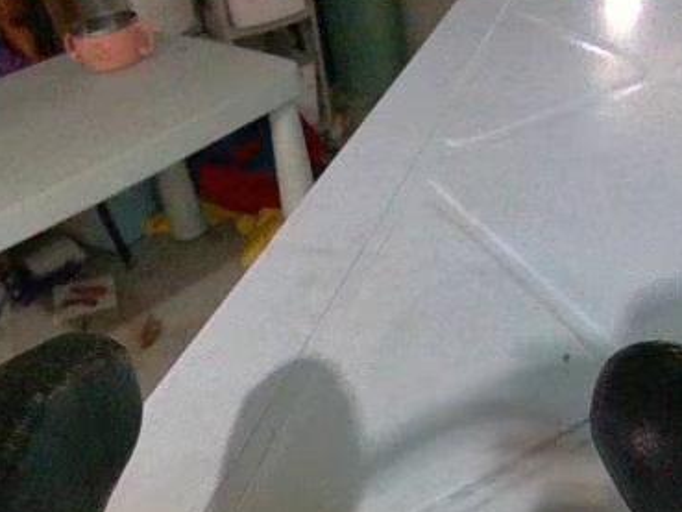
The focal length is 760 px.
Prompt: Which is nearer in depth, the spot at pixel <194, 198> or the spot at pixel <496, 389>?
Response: the spot at pixel <496, 389>

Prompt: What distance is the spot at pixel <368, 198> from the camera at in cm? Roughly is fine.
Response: around 23 cm

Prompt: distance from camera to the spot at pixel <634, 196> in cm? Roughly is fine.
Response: around 21 cm

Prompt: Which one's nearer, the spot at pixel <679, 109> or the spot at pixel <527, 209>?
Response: the spot at pixel <527, 209>

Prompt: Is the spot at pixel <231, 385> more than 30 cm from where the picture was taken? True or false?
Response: false

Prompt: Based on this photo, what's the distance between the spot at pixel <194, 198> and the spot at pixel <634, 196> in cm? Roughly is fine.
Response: around 128 cm

